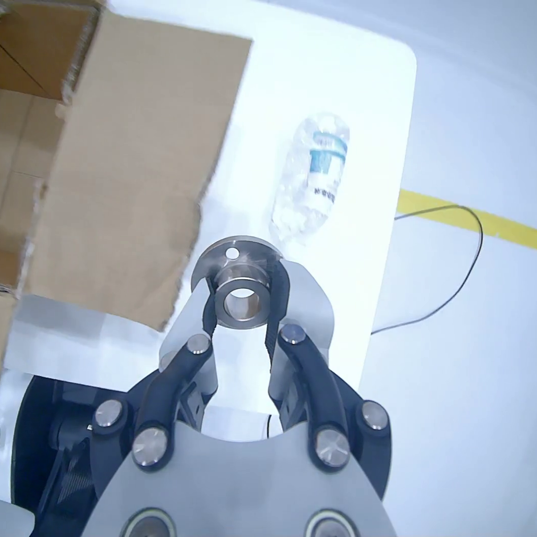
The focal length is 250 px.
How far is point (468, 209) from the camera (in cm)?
99.9
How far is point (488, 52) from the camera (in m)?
1.06
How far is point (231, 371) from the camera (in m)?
0.35
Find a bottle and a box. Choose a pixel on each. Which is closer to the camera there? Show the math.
Bottle: pixel (313, 168), depth ≈ 29.4 cm
Box: pixel (73, 170), depth ≈ 18.2 cm
Compare the depths: 18.2 < 29.4
Closer: box
